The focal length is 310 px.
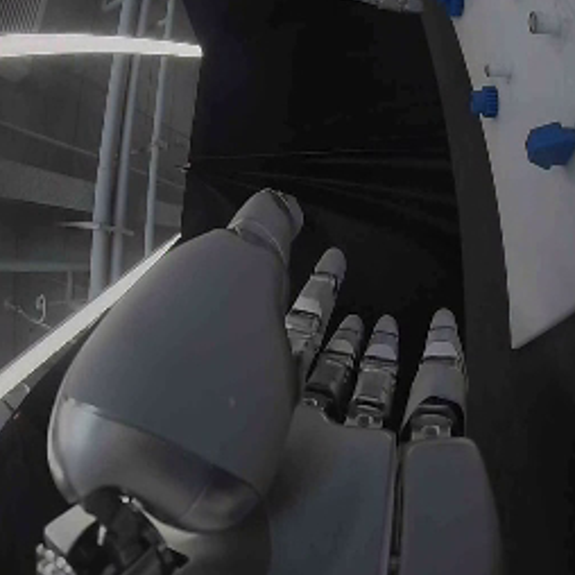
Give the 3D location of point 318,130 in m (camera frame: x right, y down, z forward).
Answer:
(0.130, -0.488, 1.145)

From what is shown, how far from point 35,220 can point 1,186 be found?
17.12 inches

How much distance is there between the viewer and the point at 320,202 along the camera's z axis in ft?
3.43

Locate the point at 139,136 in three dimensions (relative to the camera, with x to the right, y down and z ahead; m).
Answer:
(-1.191, -0.960, 2.161)

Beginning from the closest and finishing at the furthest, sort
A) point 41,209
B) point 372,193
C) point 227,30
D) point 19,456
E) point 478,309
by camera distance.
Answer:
point 478,309 < point 19,456 < point 372,193 < point 227,30 < point 41,209

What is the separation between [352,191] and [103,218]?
180.4 centimetres

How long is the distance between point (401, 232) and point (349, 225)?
0.17 metres

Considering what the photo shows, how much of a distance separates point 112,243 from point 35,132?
0.91m

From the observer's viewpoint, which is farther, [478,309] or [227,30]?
[227,30]

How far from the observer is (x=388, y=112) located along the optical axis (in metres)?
1.04

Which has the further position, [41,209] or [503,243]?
[41,209]

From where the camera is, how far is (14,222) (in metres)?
1.61

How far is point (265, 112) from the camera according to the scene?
49.58 inches

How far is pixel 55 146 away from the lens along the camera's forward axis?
5.755ft

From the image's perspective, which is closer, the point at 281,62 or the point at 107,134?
the point at 281,62

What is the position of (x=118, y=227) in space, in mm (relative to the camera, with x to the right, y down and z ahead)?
(-1236, -328, 2023)

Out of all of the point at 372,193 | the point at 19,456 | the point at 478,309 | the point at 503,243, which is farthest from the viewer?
the point at 372,193

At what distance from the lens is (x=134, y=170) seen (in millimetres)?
2142

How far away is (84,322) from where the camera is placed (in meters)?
1.44

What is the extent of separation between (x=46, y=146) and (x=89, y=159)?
0.39m

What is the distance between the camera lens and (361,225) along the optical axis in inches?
37.65

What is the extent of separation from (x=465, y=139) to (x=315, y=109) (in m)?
0.96

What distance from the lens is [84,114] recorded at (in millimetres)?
1942
